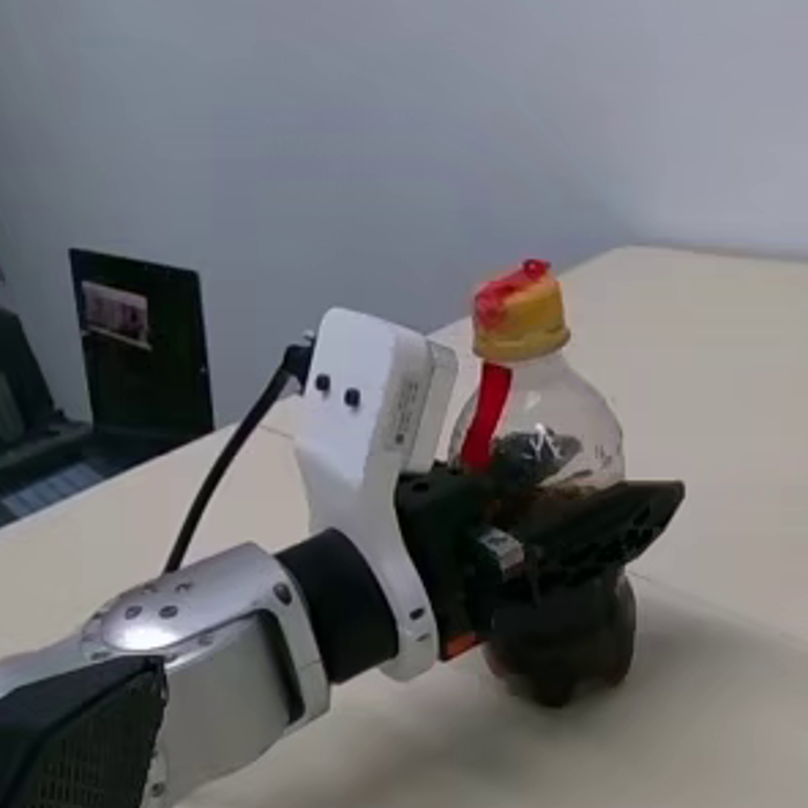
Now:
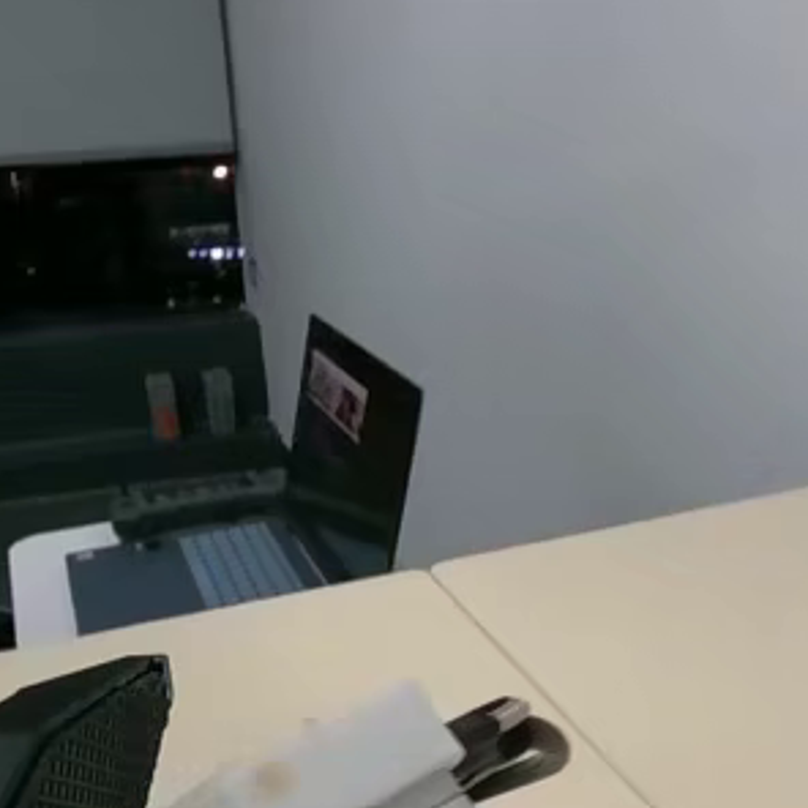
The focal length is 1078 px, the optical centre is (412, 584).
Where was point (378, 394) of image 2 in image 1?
[156, 296]
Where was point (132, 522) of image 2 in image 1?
out of view
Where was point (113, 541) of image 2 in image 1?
out of view
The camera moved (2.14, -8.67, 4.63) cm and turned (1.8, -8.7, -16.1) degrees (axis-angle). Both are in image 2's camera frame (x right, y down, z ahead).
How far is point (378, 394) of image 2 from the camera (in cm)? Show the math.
In image 1: (156, 296)
Lens distortion: small
Without the rotation = (156, 296) rotated by (-1.8, 8.7, 16.1) degrees = (406, 301)
Shift in y = 301 - 394 = -93 px
Pixels from centre = 301 - 584 = -283 px
Depth = (focal length * move down - pixels from centre * move ahead) / shift = (1078 * (-8.67) - (-283) * 4.63) / (-93) = (-9346.26 - (-1310.29)) / (-93) = -8035.97 / (-93) = 86.4 cm
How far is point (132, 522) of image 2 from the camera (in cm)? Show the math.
In image 1: out of view, so can't triangulate
Depth by eye: about 103.2 cm
